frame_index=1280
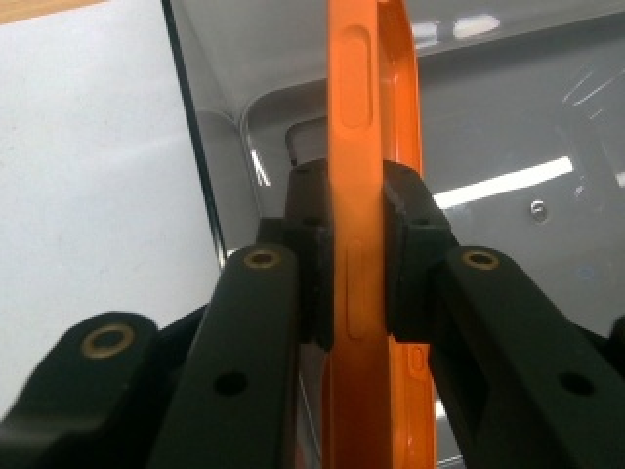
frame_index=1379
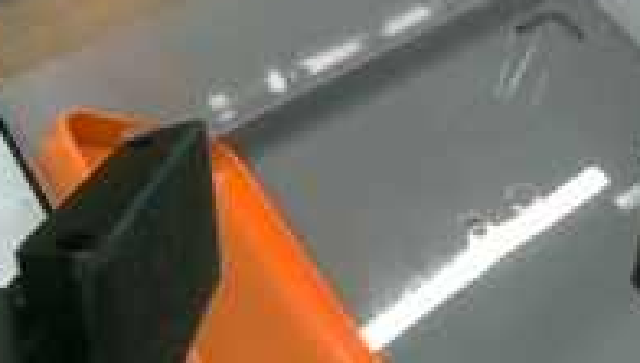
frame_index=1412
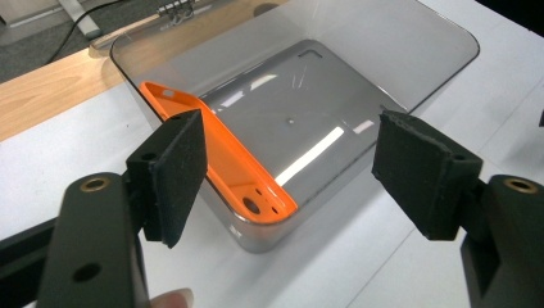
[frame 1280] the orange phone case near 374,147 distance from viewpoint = 10 centimetres.
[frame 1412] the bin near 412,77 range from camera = 27 centimetres.
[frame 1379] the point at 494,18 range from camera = 30 centimetres.
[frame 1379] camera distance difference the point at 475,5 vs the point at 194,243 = 19 centimetres.
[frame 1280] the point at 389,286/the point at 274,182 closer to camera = The point at 389,286.
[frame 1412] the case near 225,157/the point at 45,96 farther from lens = The point at 45,96.
